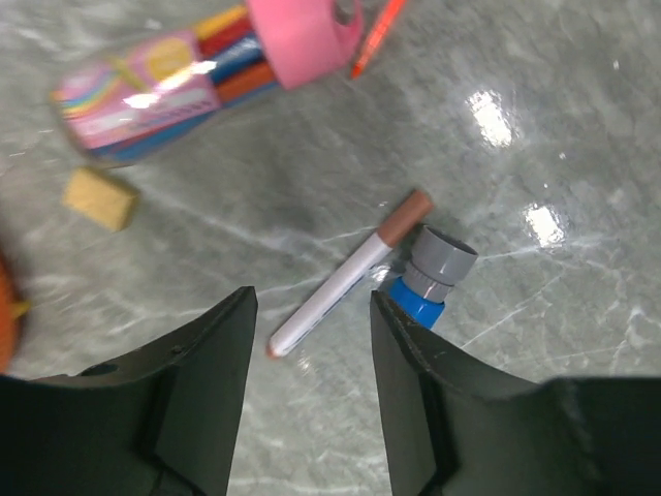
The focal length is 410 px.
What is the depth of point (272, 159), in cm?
20.8
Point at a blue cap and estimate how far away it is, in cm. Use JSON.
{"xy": [429, 274], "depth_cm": 18.9}
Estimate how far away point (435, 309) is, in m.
0.195
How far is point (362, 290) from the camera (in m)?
0.223
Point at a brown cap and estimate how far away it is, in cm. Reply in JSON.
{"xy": [406, 216], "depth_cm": 20.0}
